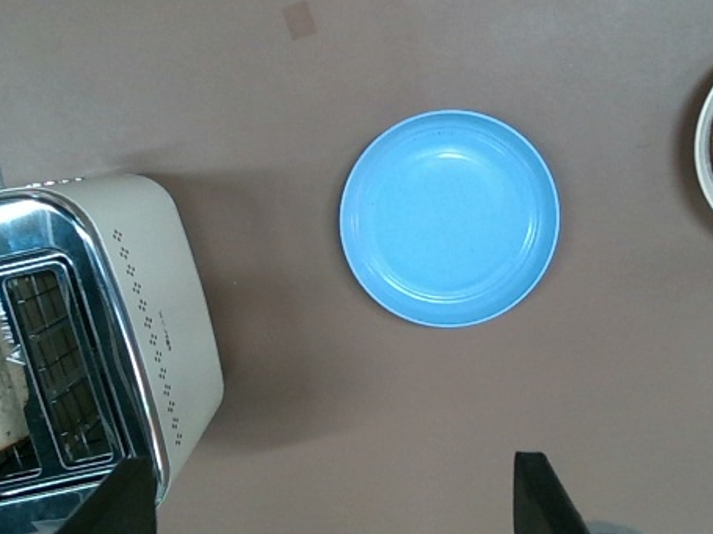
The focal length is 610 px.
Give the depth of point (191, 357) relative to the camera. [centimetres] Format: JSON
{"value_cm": 51.4}
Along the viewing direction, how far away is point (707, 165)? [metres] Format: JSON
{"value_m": 0.541}
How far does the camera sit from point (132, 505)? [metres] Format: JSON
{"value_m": 0.141}
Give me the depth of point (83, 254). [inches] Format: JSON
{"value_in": 15.8}
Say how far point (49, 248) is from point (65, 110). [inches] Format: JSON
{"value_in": 8.7}
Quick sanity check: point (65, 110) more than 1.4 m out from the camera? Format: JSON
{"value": false}
